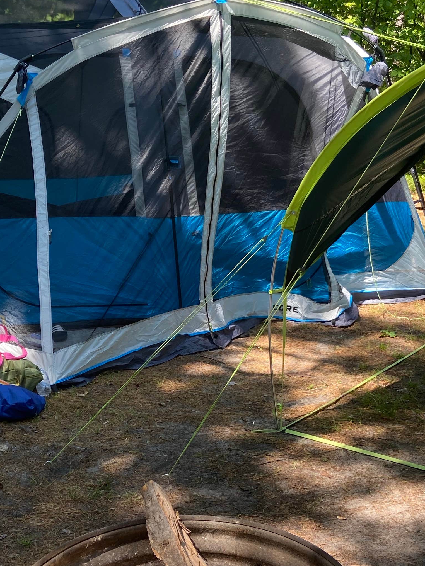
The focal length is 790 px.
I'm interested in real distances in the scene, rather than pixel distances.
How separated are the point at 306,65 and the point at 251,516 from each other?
338 centimetres

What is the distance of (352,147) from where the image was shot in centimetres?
343

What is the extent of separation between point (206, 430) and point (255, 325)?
160 centimetres

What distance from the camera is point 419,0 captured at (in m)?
10.8

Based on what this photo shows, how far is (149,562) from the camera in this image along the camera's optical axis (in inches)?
92.2

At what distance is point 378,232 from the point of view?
19.8 feet

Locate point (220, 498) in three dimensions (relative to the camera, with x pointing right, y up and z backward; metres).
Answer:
(0.03, -0.87, -3.15)

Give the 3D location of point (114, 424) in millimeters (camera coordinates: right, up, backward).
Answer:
(-484, -697, -3858)

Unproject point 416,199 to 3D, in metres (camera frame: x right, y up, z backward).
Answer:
(2.34, 0.95, -9.33)

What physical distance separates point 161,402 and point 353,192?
145 cm

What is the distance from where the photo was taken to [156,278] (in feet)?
15.8

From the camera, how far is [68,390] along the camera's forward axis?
167 inches

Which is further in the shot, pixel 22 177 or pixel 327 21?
pixel 327 21

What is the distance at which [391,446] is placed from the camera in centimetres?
371

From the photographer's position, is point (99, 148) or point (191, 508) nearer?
point (191, 508)

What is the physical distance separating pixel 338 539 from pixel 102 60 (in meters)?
2.96

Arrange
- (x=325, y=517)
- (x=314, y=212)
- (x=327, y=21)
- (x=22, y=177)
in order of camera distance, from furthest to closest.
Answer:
(x=327, y=21), (x=22, y=177), (x=314, y=212), (x=325, y=517)

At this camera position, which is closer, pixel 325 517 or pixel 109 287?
pixel 325 517

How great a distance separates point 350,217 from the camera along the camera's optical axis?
4.19 metres

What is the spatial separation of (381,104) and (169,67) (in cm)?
190

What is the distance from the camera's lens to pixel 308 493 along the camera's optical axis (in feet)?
10.6

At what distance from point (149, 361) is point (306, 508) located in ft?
5.71

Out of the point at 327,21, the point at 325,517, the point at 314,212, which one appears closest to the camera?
the point at 325,517
